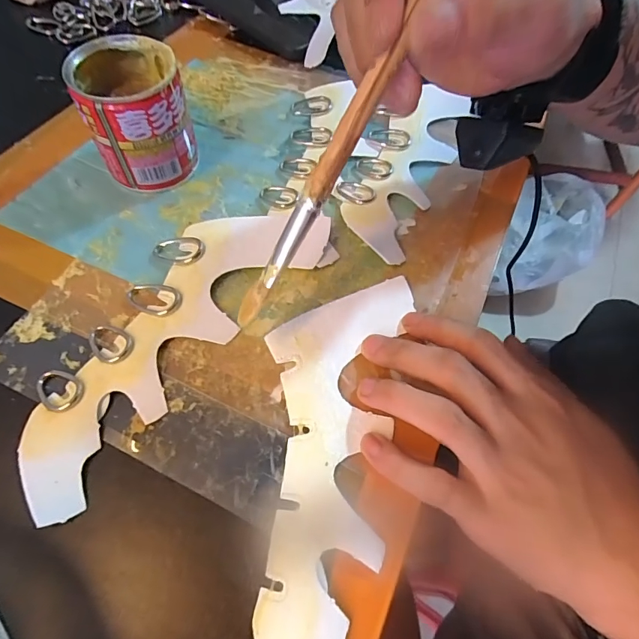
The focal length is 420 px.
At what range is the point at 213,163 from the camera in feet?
1.034

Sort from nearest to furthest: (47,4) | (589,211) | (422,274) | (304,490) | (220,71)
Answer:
1. (304,490)
2. (422,274)
3. (220,71)
4. (47,4)
5. (589,211)

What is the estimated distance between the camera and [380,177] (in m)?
0.307

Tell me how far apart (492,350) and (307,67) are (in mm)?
303

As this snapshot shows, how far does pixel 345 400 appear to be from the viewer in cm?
22.6

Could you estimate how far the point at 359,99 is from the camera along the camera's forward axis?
0.165 m

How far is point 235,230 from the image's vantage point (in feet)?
0.875

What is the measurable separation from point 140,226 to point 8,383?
0.121 m

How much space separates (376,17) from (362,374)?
0.165m

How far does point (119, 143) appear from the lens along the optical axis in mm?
258

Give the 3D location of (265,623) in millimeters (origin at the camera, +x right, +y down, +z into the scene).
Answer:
(-23, 128, 175)

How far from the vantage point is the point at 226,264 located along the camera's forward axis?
25.8 centimetres

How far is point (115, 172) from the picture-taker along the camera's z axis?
0.282 m

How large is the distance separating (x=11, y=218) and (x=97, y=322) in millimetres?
106

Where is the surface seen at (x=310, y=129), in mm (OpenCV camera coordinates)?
(-7, -149, 328)

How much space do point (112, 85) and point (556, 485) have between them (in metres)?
0.354

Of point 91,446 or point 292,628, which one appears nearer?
point 292,628

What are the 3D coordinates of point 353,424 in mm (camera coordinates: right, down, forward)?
(18, 55, 220)

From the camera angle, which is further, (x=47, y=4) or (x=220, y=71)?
(x=47, y=4)

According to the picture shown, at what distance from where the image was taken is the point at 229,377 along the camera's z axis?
230mm

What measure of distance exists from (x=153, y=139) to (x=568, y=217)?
118.7 centimetres

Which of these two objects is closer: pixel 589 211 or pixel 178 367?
pixel 178 367

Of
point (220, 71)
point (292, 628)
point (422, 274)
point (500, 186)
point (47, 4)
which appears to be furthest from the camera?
point (47, 4)
